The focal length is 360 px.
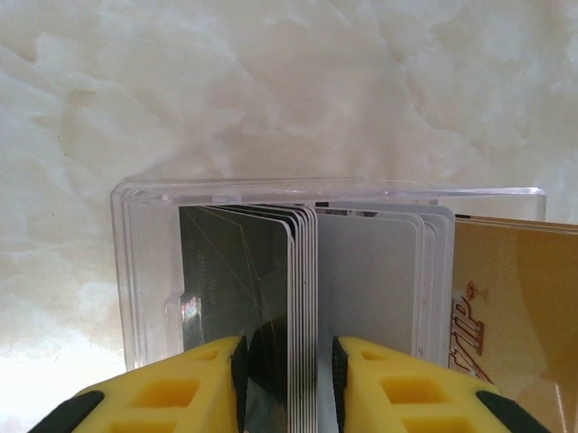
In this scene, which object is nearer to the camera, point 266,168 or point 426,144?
point 266,168

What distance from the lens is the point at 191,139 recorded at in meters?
0.13

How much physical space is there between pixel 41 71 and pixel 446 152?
0.16m

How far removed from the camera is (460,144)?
0.542 ft

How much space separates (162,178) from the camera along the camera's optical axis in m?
0.12

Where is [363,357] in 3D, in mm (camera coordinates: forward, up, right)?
(77, -30, 16)

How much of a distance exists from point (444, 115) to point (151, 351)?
6.21 inches

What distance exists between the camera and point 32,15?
10.6 centimetres

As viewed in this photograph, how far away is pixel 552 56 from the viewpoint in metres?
0.18

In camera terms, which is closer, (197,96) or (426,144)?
(197,96)

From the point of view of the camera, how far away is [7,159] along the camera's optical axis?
10.9 centimetres

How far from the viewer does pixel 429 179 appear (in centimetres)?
16.2

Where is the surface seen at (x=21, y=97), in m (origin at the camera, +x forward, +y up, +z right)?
(0.108, 0.038, -0.082)

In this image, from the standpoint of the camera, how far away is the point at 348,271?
9.3 cm

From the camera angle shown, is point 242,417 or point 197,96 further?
point 197,96

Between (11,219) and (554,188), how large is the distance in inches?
9.65

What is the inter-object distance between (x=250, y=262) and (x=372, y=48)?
4.14 inches
